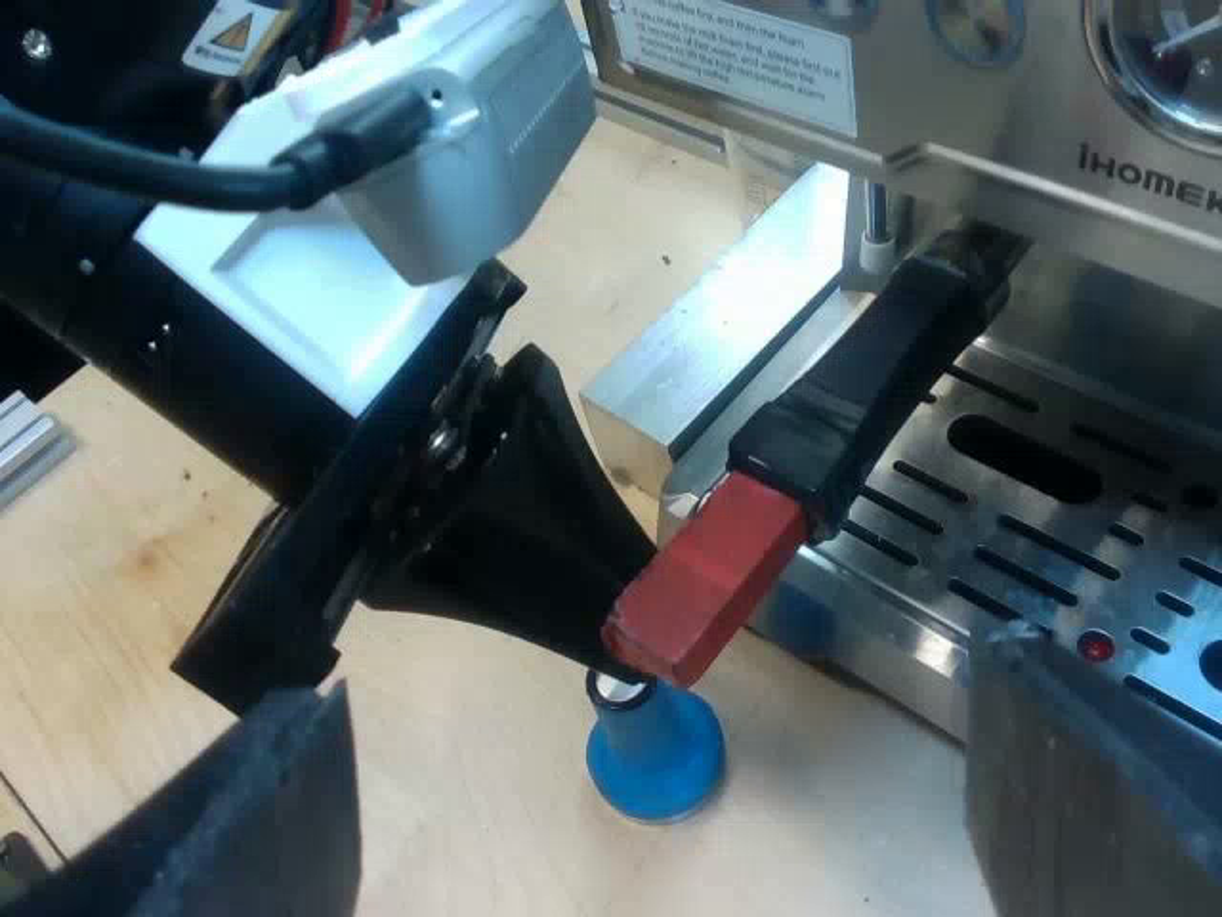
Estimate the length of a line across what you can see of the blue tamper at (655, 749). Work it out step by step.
True size ≈ 5.1 cm
Edge pixels: (586, 747), (726, 752)
Apparent size = √((726 - 586)² + (752 - 747)²) = 140 px
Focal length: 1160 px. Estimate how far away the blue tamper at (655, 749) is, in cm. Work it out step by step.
Depth = focal length · true size / apparent size = 1160 · 5.1 / 140 = 42.3 cm
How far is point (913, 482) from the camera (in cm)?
41.8
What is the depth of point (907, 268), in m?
0.29
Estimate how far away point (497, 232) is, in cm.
19.6
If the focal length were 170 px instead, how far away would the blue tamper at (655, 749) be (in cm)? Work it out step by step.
Depth = focal length · true size / apparent size = 170 · 5.1 / 140 = 6.2 cm
